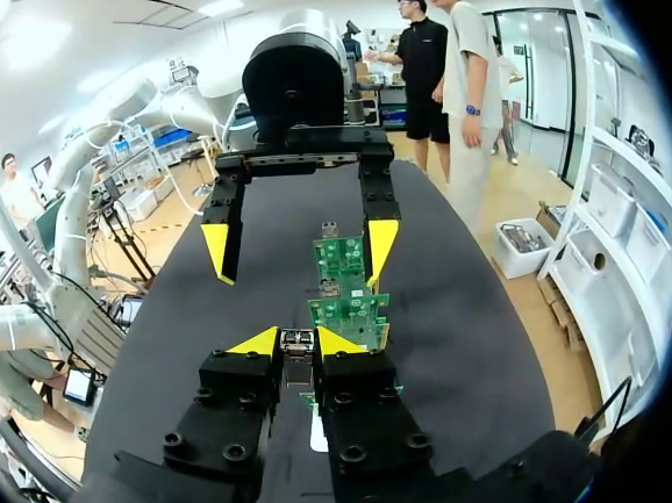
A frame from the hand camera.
Query: How far away does the surface at (385, 371) sit from the point where this was shot? Roughly is fine.
Result: 77 millimeters
Query: How far away does the small silver optical module at pixel (297, 354) sit from the point where this was shot? Roughly is fine.
Result: 105 millimeters
Query: How far away does the surface at (509, 181) sit from the point where this was shot? Roughly is fine.
Result: 2046 millimeters
Query: How far away does the surface at (491, 200) sit from the point where this was shot? Roughly is fine.
Result: 1833 millimeters
Query: How far away does the surface at (362, 80) sit from the point where this was shot? Roughly is fine.
Result: 2721 millimeters
